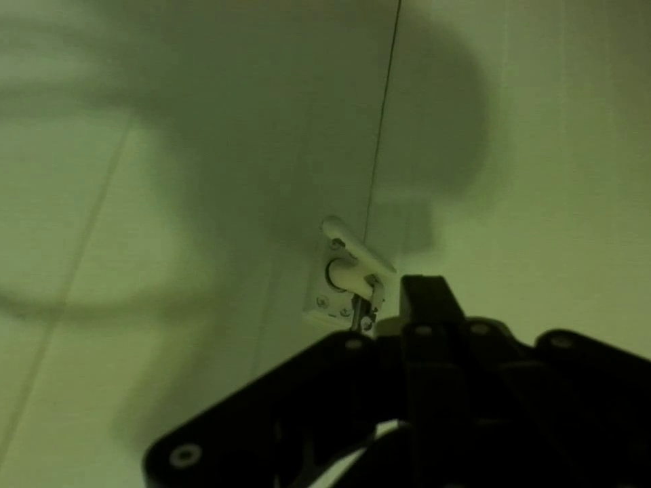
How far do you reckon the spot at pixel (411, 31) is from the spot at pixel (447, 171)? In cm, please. about 10.2 cm
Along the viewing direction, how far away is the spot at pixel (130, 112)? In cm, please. about 23.1 cm
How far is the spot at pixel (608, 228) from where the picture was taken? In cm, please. about 41.7 cm
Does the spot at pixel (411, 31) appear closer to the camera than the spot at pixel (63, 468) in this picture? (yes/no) no
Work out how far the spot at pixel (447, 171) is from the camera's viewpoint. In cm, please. about 32.7 cm
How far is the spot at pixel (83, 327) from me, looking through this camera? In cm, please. about 19.9 cm
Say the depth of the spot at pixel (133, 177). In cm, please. about 22.5 cm
